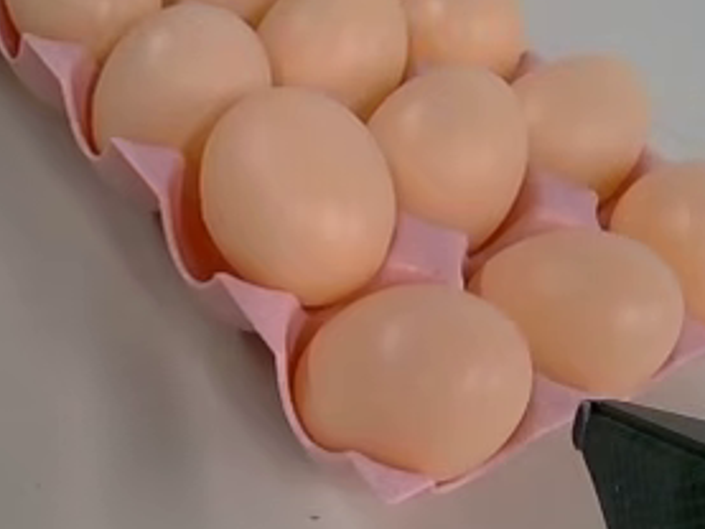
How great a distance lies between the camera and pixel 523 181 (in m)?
0.259

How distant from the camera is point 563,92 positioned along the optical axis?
0.276 m

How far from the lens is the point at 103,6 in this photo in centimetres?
25.5

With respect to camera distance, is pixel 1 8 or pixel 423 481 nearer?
pixel 423 481

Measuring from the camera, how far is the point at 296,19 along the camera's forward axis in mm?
264

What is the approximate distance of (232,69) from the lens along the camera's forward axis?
0.237 m

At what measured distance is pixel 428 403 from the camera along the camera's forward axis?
19.0 cm

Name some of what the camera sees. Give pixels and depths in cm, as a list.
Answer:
- carton (59,67): 24.2 cm

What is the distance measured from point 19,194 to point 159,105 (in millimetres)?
53

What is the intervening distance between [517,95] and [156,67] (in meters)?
0.099

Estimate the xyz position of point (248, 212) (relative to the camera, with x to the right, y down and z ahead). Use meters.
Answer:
(-0.022, -0.011, 0.207)

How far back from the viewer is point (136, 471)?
20.3 cm

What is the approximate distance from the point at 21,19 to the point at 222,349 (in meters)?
0.102

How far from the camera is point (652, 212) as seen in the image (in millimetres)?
253

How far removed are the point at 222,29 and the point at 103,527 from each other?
0.120 m

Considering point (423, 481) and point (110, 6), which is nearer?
point (423, 481)

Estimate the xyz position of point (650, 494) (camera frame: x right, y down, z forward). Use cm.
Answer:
(2.6, 2.1, 9.4)
